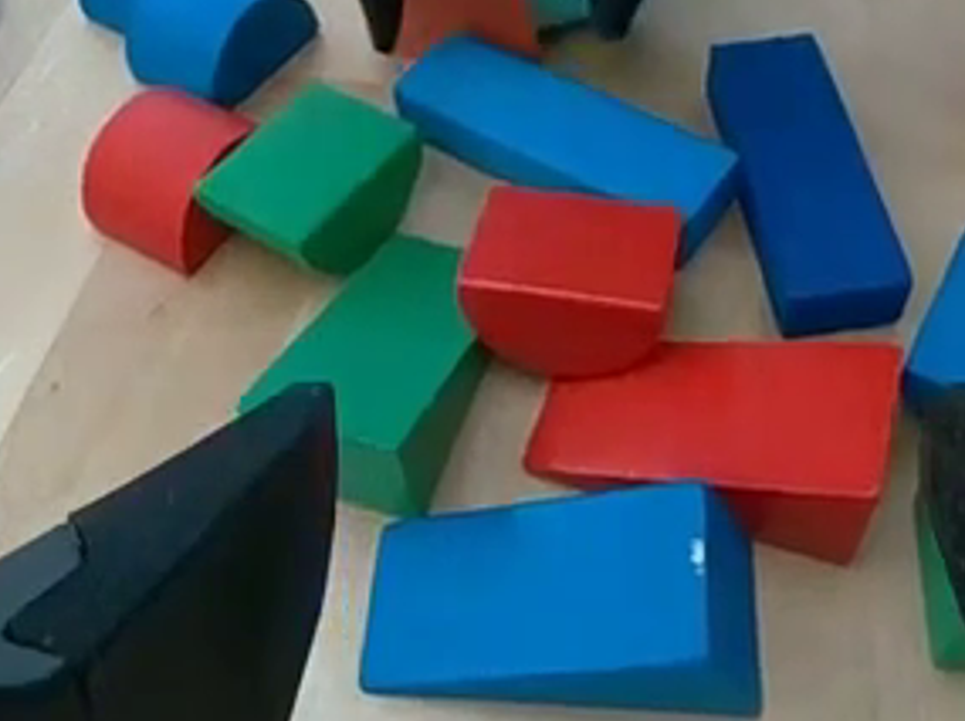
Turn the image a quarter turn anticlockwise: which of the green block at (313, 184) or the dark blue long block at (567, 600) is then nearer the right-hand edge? the dark blue long block
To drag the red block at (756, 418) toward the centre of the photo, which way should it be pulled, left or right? left
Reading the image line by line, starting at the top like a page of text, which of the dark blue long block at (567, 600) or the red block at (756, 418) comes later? the dark blue long block
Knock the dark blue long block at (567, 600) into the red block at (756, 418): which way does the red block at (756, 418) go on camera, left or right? right
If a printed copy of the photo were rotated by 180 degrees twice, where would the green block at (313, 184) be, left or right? left
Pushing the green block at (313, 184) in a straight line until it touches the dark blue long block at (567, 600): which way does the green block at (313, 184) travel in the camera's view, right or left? right
